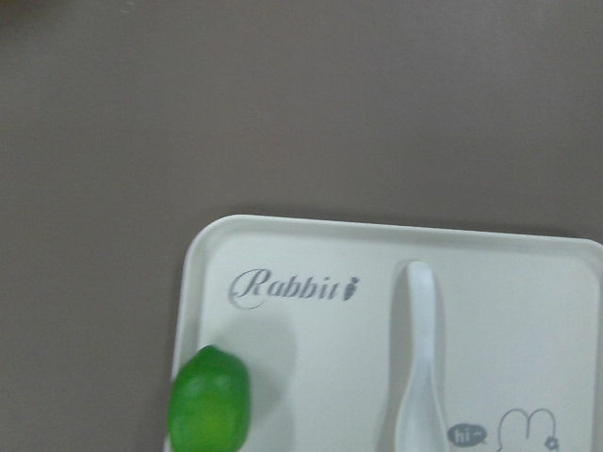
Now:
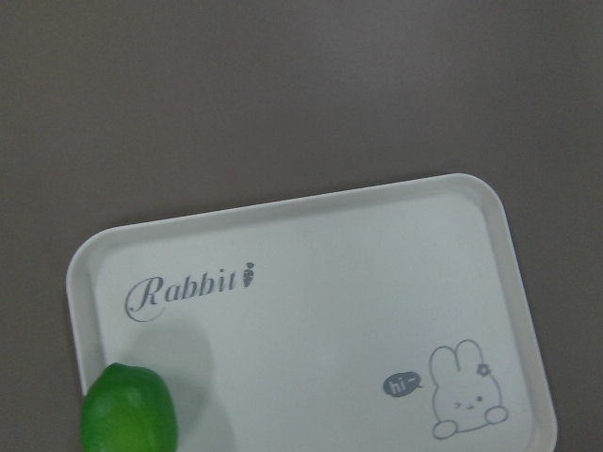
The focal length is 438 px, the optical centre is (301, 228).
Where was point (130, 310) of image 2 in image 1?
[234, 294]
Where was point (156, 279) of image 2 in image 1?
[265, 271]
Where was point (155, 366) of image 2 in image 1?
[244, 353]
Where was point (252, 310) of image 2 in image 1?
[346, 325]
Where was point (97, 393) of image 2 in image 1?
[197, 371]
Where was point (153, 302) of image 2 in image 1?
[256, 292]
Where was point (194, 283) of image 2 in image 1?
[298, 284]
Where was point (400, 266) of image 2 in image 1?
[499, 321]
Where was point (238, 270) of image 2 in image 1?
[342, 282]
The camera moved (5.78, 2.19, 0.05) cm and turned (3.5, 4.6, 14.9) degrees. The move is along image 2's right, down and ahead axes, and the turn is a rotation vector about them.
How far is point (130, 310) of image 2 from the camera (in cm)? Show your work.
Same point in image 1: (234, 294)
Lens distortion: small
Without the rotation = (234, 294) rotated by (-3.5, -4.6, -14.9) degrees = (220, 343)
Shift in x = 220 − 130 = 90 px
Pixels from centre = 220 − 301 = -81 px
Depth = (focal length × move right − pixels from centre × move ahead) / shift = (438 × 5.78 − (-81) × 0.05) / 90 = (2531.64 − (-4.05)) / 90 = 2535.69 / 90 = 28.2 cm
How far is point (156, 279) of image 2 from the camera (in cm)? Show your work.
Same point in image 1: (265, 271)
Lens distortion: small
Without the rotation = (265, 271) rotated by (-3.5, -4.6, -14.9) degrees = (245, 311)
Shift in x = 245 − 156 = 89 px
Pixels from centre = 245 − 301 = -56 px
Depth = (focal length × move right − pixels from centre × move ahead) / shift = (438 × 5.78 − (-56) × 0.05) / 89 = (2531.64 − (-2.8)) / 89 = 2534.44 / 89 = 28.5 cm
